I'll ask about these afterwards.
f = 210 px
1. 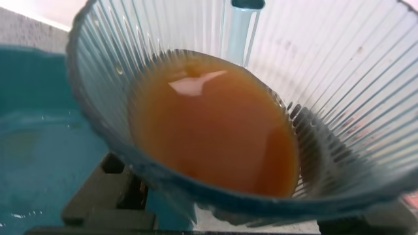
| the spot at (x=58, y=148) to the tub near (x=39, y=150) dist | 1.7 cm |
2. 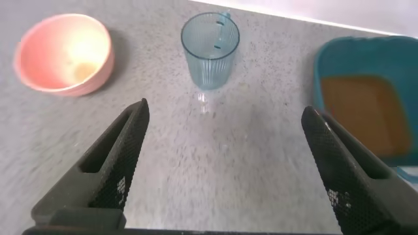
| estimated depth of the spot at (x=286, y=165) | 34.9 cm |
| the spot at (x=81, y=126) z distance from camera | 37.1 cm |
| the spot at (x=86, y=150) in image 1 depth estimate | 24.6 cm |
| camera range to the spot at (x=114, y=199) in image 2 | 7.9 cm |
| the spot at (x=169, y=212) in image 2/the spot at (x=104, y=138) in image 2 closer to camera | The spot at (x=104, y=138) in image 2 |
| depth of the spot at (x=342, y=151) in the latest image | 8.7 cm |
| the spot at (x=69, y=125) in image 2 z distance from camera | 37.1 cm |
